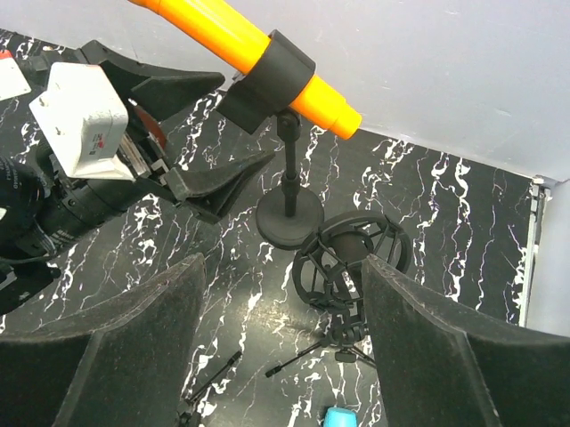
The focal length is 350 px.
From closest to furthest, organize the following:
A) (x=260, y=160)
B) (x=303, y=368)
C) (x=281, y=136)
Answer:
(x=260, y=160) → (x=281, y=136) → (x=303, y=368)

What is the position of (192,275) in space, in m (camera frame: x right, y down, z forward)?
(-0.035, 0.022, 0.132)

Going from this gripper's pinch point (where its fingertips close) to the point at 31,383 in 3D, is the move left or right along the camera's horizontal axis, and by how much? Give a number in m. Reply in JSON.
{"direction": "left", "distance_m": 0.037}

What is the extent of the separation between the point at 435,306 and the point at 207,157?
0.56 meters

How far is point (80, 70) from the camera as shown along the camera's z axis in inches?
7.40

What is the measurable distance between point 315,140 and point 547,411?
0.59 m

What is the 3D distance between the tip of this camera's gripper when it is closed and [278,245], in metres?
0.40

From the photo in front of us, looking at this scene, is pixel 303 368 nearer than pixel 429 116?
Yes

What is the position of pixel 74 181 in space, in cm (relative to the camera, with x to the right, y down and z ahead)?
(-15.4, -2.6, 25.2)

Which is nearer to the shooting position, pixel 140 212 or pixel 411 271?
pixel 411 271

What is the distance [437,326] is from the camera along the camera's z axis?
76mm

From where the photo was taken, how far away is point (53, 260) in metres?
0.55

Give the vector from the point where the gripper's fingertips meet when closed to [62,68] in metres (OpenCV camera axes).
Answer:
(-0.115, -0.098, 0.032)

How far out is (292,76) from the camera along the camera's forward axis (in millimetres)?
254

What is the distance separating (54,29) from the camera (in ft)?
2.19

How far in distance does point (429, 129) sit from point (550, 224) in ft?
0.82

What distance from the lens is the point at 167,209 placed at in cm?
57.5

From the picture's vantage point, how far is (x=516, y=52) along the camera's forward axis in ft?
1.37

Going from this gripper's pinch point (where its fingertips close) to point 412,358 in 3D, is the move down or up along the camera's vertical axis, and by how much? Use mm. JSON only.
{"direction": "down", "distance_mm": 17}

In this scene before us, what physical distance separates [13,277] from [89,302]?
0.970 feet

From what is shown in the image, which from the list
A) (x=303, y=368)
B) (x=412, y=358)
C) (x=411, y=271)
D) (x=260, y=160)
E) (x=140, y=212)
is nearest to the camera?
(x=412, y=358)

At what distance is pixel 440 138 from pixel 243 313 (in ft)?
1.43

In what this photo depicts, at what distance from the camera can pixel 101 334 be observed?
68 millimetres

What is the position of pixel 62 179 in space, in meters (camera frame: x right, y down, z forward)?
(-0.162, -0.027, 0.251)

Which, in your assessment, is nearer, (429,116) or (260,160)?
(260,160)

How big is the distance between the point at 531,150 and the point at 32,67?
2.104 feet

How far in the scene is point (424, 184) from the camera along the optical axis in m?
0.59
